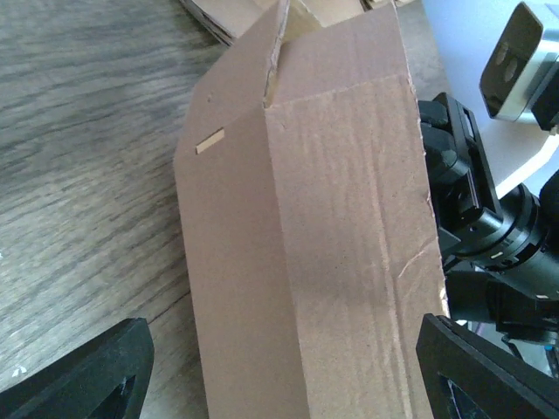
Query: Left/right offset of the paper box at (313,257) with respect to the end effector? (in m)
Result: 0.010 to the right
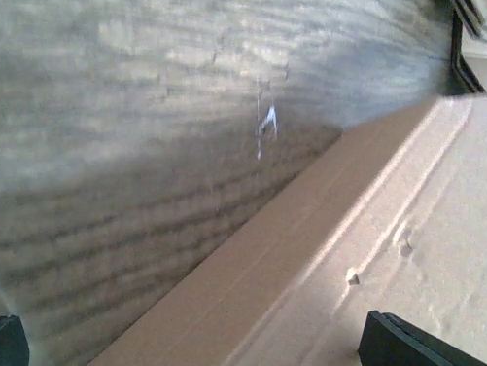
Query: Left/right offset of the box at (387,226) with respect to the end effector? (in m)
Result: 0.064 to the right
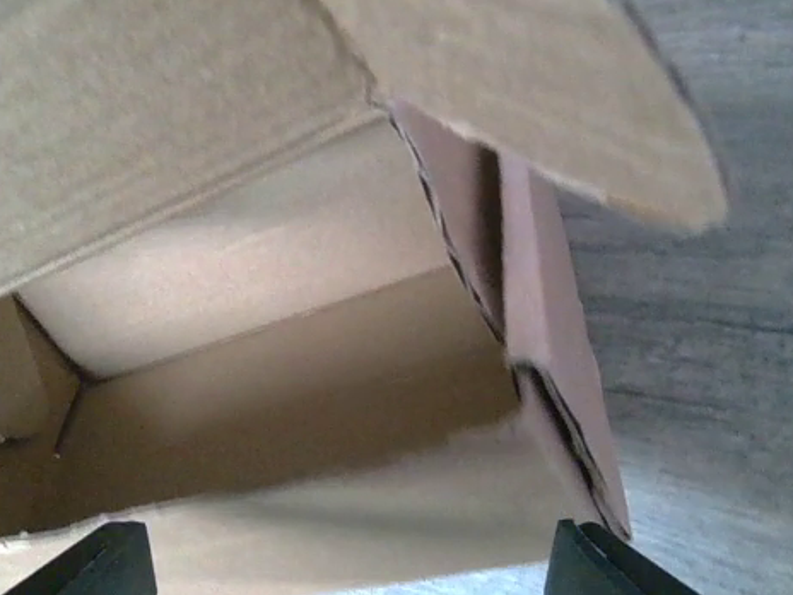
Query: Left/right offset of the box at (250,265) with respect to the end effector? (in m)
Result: 0.029 to the left
